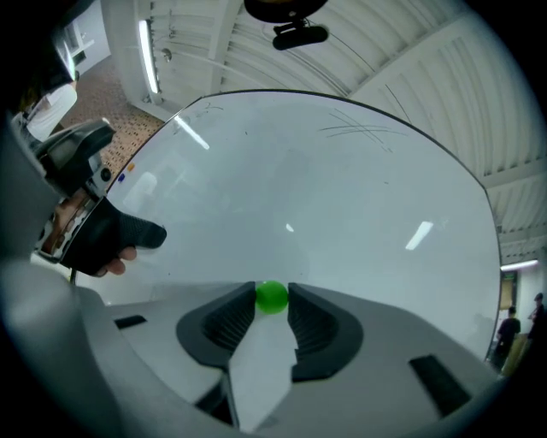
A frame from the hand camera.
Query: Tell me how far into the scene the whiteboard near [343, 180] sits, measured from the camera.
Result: 16.9 centimetres
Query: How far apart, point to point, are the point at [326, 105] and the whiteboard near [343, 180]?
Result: 27.3 centimetres
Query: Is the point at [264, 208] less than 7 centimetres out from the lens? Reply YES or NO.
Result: NO
